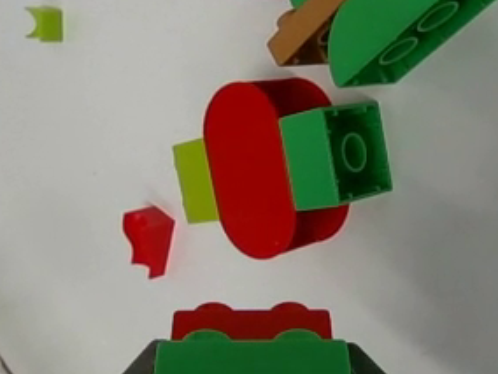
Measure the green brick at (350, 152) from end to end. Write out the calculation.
Actual size ≈ 3.5 cm
Edge pixels: (288, 164), (385, 146)
Apparent size = √((385 - 288)² + (164 - 146)²) = 99 px
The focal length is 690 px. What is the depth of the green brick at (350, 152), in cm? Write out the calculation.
Distance from the camera = focal length × actual size / apparent size = 690 × 3.5 / 99 = 24.4 cm
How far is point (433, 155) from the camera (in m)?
0.227
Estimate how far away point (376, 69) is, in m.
0.217
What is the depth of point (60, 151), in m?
0.384
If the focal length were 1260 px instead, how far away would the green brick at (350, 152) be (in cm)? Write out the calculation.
Distance from the camera = focal length × actual size / apparent size = 1260 × 3.5 / 99 = 44.5 cm
